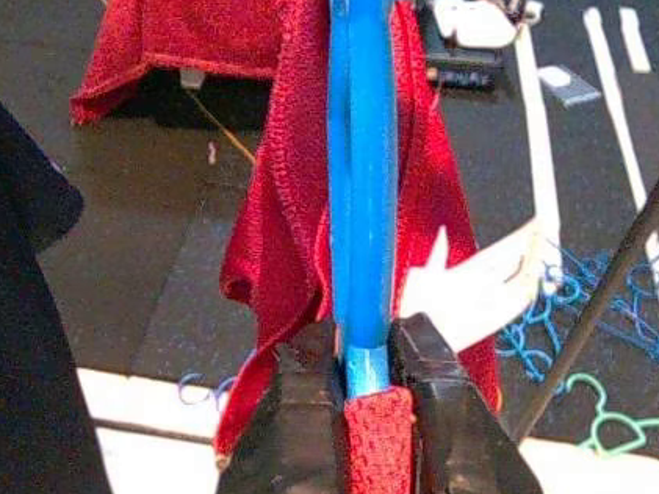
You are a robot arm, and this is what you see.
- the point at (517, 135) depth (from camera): 134.8cm
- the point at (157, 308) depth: 102.2cm
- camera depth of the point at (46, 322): 41.8cm
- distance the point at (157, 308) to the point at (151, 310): 1.0cm
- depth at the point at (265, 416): 7.5cm
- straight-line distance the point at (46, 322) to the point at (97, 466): 16.9cm
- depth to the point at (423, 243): 13.1cm
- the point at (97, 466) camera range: 52.0cm
